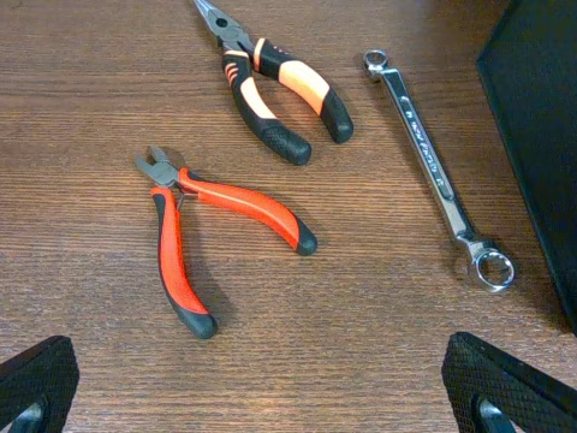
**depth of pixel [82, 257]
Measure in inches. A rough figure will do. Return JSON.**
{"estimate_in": 8}

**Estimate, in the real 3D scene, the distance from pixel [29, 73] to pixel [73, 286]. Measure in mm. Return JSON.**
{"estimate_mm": 161}

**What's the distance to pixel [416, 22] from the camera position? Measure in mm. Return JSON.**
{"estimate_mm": 287}

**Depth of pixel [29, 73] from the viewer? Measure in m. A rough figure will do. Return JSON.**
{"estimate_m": 0.25}

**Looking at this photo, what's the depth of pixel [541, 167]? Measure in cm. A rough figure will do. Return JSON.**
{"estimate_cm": 21}

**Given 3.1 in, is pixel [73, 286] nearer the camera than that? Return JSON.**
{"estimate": false}

